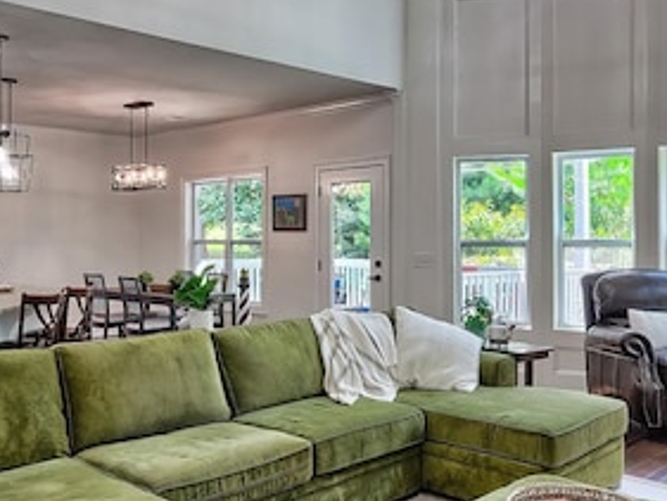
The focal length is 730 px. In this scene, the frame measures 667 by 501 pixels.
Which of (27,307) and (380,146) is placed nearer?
(27,307)

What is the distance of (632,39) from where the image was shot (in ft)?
18.9

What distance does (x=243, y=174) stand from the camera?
8.75 meters

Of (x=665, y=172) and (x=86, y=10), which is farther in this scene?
(x=665, y=172)

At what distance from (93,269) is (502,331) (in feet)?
22.4

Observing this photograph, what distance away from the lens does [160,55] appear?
216 inches

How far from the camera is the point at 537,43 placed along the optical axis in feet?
20.5

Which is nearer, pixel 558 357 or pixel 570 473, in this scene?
pixel 570 473

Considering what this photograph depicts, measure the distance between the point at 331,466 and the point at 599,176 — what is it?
3.93 meters

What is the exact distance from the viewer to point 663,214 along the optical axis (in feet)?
18.8

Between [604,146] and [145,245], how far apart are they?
21.8ft

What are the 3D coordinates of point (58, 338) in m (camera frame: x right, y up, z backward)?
(-2.07, -0.65, -5.64)

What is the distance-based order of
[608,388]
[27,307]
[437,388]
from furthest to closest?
[27,307] → [608,388] → [437,388]

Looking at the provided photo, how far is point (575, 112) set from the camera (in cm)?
606

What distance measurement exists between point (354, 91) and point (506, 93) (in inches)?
57.2

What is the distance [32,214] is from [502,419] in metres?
7.67

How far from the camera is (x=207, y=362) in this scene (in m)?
3.55

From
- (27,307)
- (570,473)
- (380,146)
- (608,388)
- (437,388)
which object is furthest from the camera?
(380,146)

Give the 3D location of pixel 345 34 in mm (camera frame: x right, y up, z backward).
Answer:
(114, 1882, -6241)

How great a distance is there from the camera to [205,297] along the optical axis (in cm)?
447

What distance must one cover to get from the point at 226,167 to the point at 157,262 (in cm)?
199

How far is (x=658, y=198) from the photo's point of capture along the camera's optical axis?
5.71 m

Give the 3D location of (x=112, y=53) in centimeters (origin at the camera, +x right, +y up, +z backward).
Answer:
(-164, 149, -549)
